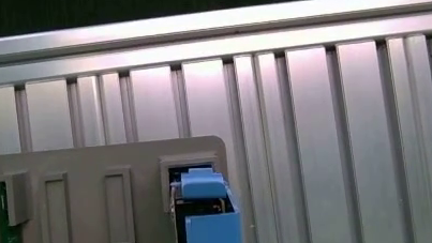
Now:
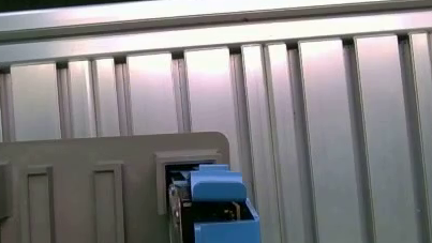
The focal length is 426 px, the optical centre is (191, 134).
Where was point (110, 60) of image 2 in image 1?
[115, 74]
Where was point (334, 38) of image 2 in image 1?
[318, 45]
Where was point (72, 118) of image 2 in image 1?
[83, 128]
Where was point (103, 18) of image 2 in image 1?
[107, 37]
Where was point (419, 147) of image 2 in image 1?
[399, 142]
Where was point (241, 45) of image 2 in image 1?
[233, 56]
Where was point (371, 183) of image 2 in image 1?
[356, 177]
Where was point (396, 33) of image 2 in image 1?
[374, 39]
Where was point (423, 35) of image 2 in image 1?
[399, 40]
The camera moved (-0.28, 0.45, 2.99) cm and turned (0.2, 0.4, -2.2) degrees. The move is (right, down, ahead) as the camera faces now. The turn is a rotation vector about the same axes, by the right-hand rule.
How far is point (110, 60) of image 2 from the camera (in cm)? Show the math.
Same point in image 1: (115, 74)
Lens distortion: small
With the camera's turn undone = (115, 74) rotated by (-0.2, -0.4, 2.2) degrees = (114, 73)
Shift in y = 73 − 60 = 13 px
Pixels from centre = 73 − 134 = -61 px
Depth = (focal length × move down − pixels from centre × move ahead) / shift = (426 × 0.45 − (-61) × 2.99) / 13 = (191.7 − (-182.39)) / 13 = 374.09 / 13 = 28.8 cm
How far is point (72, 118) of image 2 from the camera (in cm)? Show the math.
Same point in image 1: (83, 128)
Lens distortion: small
With the camera's turn undone = (83, 128) rotated by (-0.2, -0.4, 2.2) degrees = (80, 125)
Shift in x = 80 − 72 = 8 px, too small to triangulate
Depth ≈ 28.8 cm
